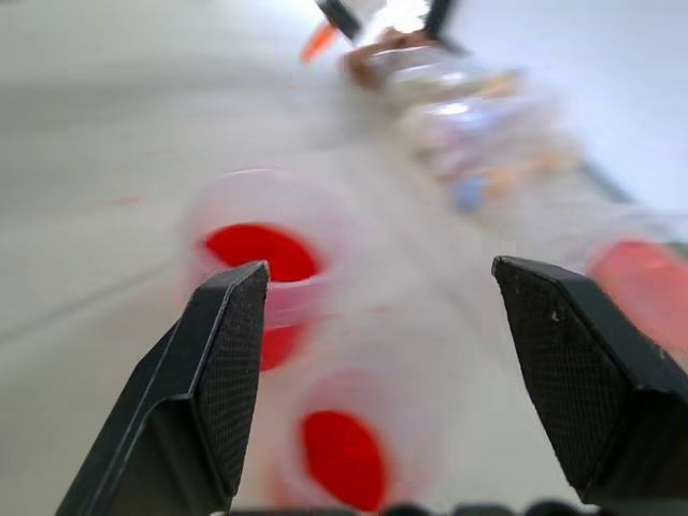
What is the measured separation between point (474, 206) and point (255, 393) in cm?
42.5

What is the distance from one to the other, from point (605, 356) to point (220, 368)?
5.8 centimetres

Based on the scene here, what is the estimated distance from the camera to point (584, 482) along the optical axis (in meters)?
0.068

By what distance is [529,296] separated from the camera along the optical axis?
8.6cm

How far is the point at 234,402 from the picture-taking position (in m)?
0.073

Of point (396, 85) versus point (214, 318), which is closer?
point (214, 318)

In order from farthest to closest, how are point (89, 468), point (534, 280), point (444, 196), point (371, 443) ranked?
point (444, 196) > point (371, 443) > point (534, 280) > point (89, 468)

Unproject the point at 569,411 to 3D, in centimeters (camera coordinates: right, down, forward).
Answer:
(3.9, 2.6, 7.1)

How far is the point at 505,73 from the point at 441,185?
0.206 meters

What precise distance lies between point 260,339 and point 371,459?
16.3cm

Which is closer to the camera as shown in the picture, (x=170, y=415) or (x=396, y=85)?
(x=170, y=415)

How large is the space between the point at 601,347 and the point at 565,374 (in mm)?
11

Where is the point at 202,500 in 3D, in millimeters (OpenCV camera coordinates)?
(-21, 38, 66)

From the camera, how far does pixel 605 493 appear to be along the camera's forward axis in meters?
0.066

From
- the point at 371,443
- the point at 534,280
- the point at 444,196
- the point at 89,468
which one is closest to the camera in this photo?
the point at 89,468

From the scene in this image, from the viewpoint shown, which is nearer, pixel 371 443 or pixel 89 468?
pixel 89 468

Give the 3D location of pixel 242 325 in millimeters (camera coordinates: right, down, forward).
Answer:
(-18, 13, 80)

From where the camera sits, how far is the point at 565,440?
0.238ft

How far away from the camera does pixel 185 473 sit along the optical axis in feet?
0.205

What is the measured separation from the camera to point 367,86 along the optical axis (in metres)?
0.596

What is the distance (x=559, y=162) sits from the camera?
0.523 meters

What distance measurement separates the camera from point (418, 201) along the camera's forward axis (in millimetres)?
476

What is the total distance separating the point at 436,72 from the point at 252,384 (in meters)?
0.553
